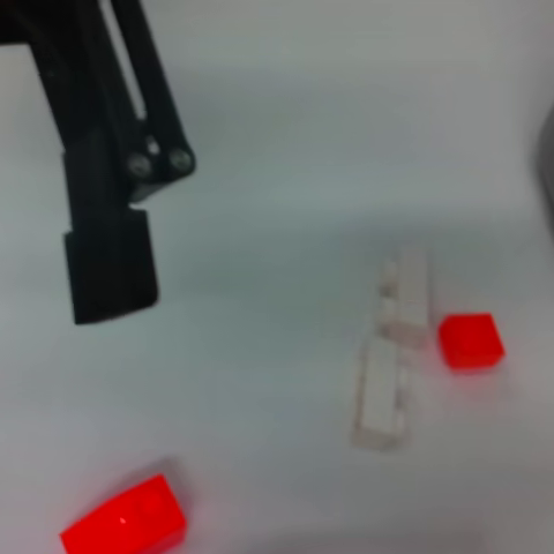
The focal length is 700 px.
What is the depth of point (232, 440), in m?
0.214
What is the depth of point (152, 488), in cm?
18.8
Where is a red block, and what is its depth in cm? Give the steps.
Location: (470, 341)
Opposite edges: (461, 314), (480, 371)
Size in pixels = √((480 − 461)² + (371 − 314)²) = 60 px
True size ≈ 1.9 cm
Depth = focal length × true size / size in pixels = 700 × 1.9 / 60 = 22.2 cm
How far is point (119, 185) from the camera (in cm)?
13.7
